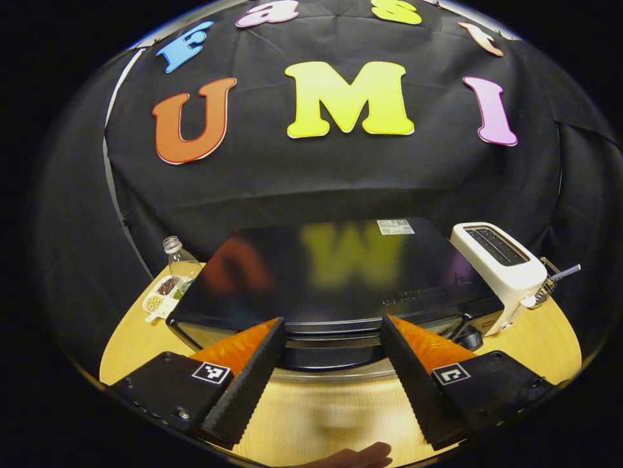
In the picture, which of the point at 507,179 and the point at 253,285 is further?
the point at 507,179

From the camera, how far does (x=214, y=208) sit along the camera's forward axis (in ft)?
1.86

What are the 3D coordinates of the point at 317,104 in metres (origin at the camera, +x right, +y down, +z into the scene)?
(0.003, -0.376, 0.435)

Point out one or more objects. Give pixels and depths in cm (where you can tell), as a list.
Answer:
- white toaster (500, 266): 18.9 cm
- electric oven (341, 273): 18.8 cm
- small glass holder (551, 279)
- clear bottle (180, 264)

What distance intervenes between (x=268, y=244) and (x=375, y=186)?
366 mm

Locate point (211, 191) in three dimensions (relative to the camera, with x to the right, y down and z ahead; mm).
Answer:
(-295, -139, 544)

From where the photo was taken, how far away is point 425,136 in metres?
0.43

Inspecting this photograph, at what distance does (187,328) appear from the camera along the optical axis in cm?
14.5

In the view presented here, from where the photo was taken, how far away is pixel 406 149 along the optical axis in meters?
0.46

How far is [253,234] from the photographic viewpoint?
0.953 feet

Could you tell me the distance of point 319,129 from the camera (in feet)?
1.52

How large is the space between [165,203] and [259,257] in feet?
1.83

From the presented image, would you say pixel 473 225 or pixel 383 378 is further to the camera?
pixel 473 225

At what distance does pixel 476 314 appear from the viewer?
11.1cm

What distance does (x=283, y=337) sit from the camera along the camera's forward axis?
0.424 ft

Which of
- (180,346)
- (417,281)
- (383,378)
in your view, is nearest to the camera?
(417,281)

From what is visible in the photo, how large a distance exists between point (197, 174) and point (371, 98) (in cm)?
53.2

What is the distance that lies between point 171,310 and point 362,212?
0.56m
